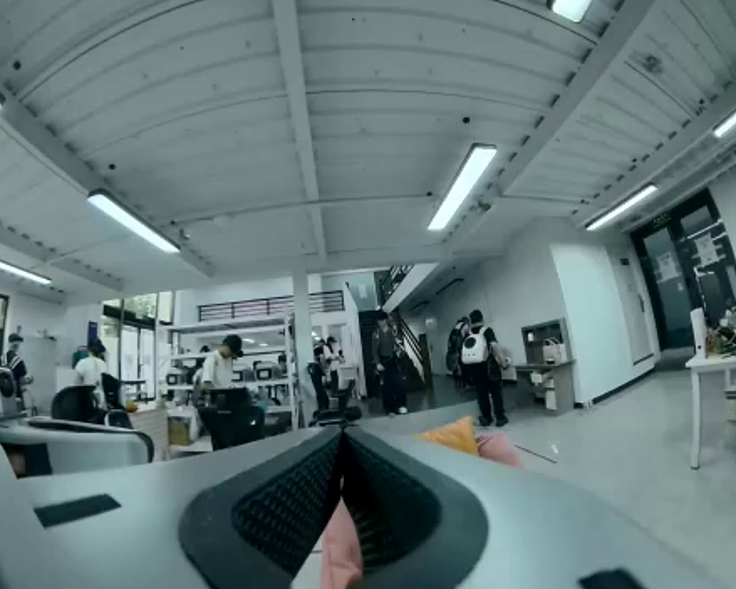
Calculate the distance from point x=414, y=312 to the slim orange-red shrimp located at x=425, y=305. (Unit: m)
not found
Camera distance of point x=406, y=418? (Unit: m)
~3.5 m
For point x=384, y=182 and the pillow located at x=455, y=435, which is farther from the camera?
point x=384, y=182
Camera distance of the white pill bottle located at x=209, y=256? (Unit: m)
not visible
